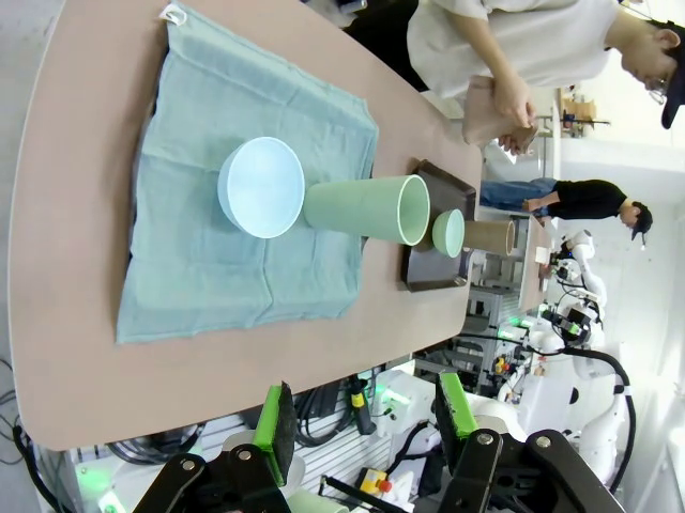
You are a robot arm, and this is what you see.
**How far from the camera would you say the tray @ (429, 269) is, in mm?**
The camera is 946 millimeters from the tray @ (429, 269).

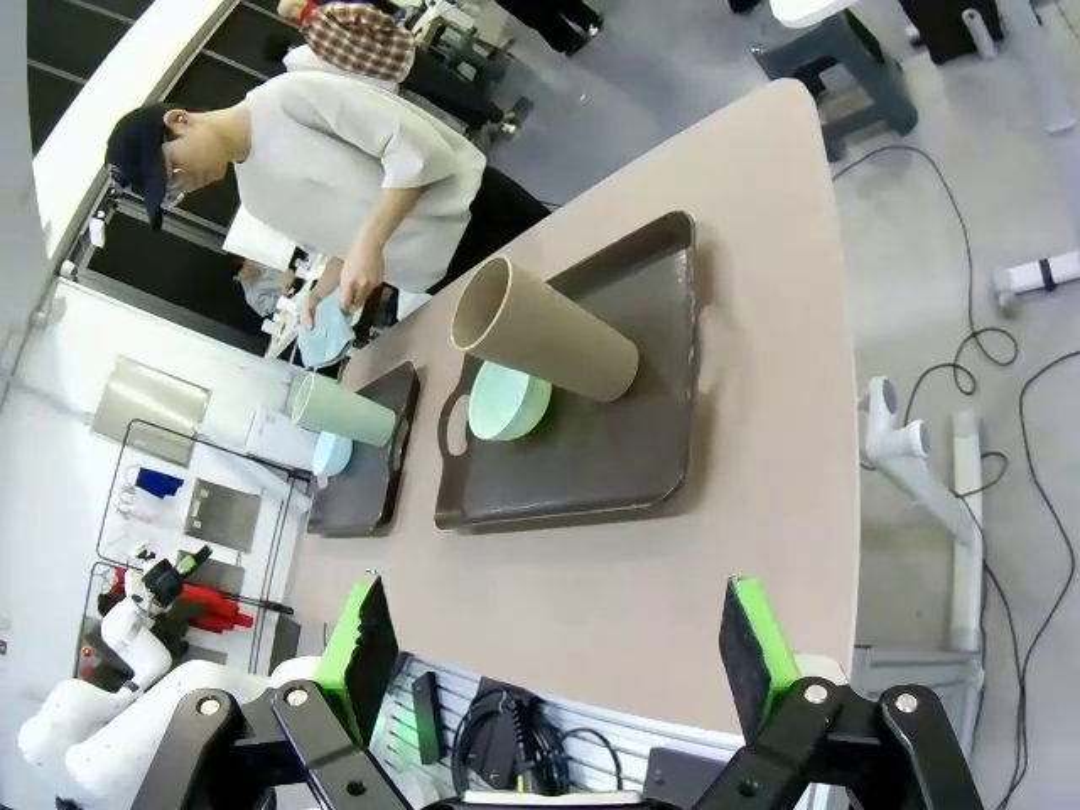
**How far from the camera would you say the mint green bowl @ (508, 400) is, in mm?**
The camera is 632 millimeters from the mint green bowl @ (508, 400).

